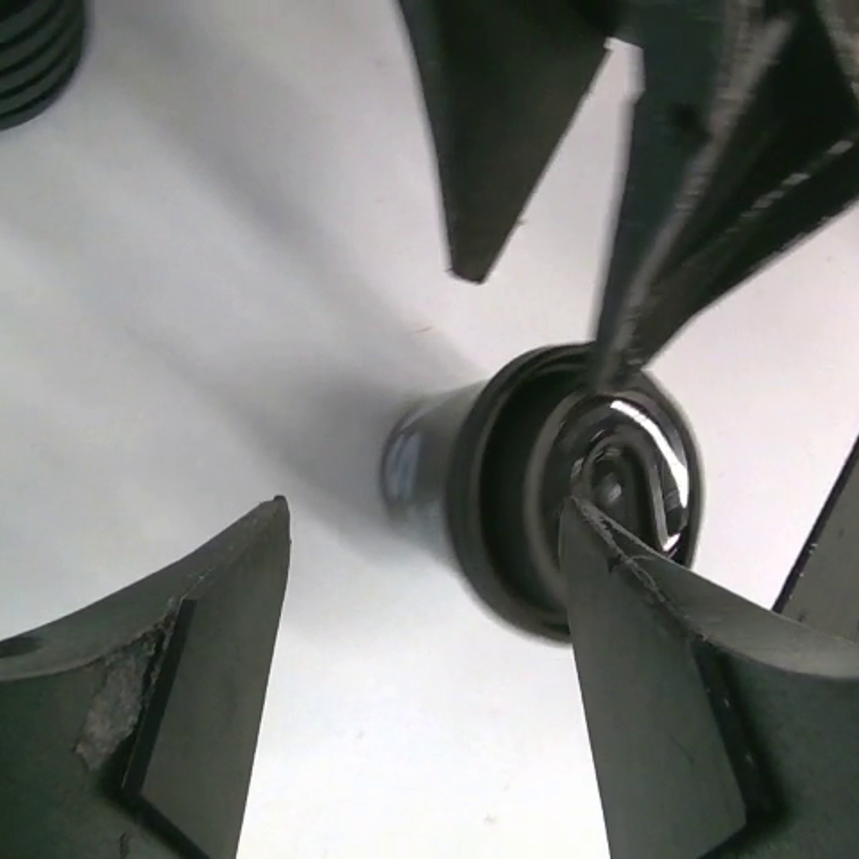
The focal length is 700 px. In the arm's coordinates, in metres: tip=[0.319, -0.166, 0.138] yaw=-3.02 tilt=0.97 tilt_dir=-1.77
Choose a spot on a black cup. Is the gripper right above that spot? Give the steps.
Black cup: pixel (482, 466)
Spot straight below the gripper: (284, 487)
Offset right in the image ≈ 0.033 m
Offset up in the image ≈ 0.010 m
Image right, in the arm's axes = (cos(yaw), sin(yaw)) = (cos(-3.02), sin(-3.02)) = (-0.993, -0.121)
Image up, in the arm's axes = (-sin(yaw), cos(yaw)) = (0.121, -0.993)
Move = offset right × image right + offset up × image up = 0.033 × (-0.993, -0.121) + 0.010 × (0.121, -0.993) = (-0.032, -0.014) m
New position = tip + move = (0.319, -0.166) + (-0.032, -0.014) = (0.287, -0.180) m
Length of the move = √((-0.032)² + (-0.014)²) = 0.035 m
Lined up (within 0.02 m)? 0.035 ≥ 0.02, so no
